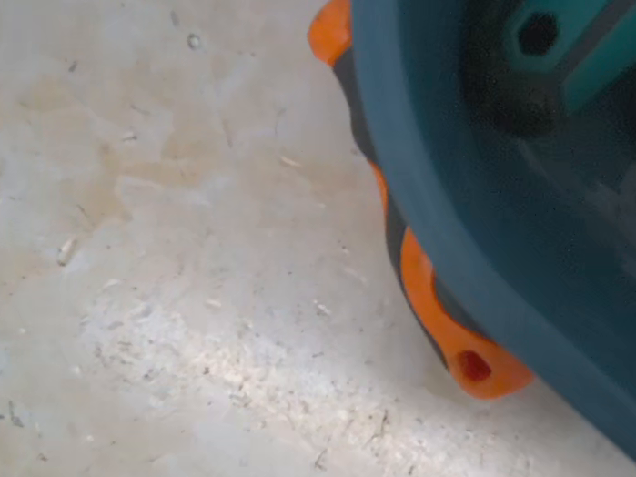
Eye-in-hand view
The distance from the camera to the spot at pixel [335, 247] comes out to 145 millimetres.
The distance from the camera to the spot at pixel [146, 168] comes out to 156 millimetres.
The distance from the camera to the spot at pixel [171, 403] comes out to 163 millimetres.
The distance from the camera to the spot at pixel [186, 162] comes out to 153 millimetres.
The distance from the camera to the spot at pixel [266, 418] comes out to 156 millimetres.
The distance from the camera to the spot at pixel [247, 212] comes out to 150 millimetres.
